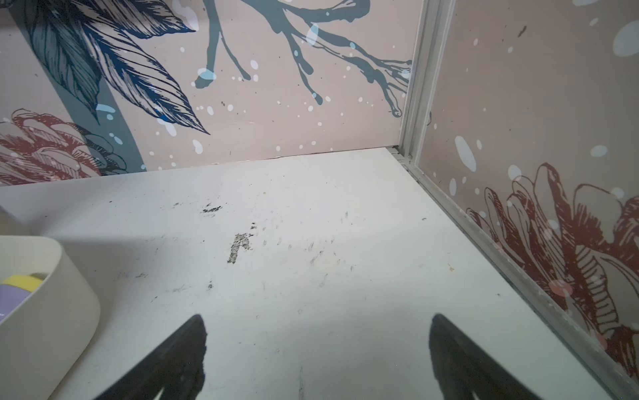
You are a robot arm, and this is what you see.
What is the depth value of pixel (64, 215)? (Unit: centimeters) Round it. Roughly 34 centimeters
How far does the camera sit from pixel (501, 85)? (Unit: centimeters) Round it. Roughly 29 centimeters
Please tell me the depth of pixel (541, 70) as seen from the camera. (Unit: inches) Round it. Roughly 10 inches
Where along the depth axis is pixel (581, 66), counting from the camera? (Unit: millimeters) Roughly 212 millimeters
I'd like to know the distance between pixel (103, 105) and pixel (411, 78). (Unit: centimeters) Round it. Roughly 58 centimeters
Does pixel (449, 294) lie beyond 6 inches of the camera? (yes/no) Yes
